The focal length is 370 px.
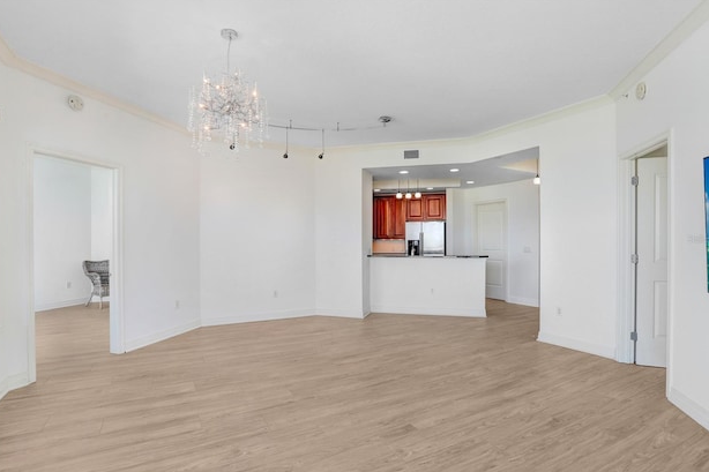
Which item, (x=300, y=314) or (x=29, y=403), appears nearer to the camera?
(x=29, y=403)

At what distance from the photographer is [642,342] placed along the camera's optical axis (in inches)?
151

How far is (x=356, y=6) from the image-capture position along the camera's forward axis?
255 centimetres

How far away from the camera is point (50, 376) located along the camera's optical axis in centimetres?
365

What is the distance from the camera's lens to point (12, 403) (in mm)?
3041

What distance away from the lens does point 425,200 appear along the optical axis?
28.2 feet

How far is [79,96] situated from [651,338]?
6.44 meters

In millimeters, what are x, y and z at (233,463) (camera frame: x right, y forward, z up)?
(-722, 2219, -1363)

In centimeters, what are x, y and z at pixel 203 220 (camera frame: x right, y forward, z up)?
(-231, 571, 23)

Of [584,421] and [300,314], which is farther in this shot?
[300,314]

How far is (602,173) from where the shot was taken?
164 inches

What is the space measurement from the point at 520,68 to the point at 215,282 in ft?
16.2

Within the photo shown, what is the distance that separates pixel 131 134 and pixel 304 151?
2.67 m

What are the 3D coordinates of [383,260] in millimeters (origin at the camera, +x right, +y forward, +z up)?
(542, 6783, -447)

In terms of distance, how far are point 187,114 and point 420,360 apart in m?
4.15

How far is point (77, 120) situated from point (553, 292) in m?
5.83

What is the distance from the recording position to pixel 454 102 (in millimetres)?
4315

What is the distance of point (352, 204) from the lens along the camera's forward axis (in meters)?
6.38

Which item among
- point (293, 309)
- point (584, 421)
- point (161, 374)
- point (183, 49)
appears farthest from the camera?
point (293, 309)

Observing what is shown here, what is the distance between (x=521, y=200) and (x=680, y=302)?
5066 millimetres

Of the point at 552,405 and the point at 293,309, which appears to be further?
the point at 293,309

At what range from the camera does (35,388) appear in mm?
3356

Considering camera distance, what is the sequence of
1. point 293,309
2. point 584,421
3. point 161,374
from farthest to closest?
point 293,309, point 161,374, point 584,421
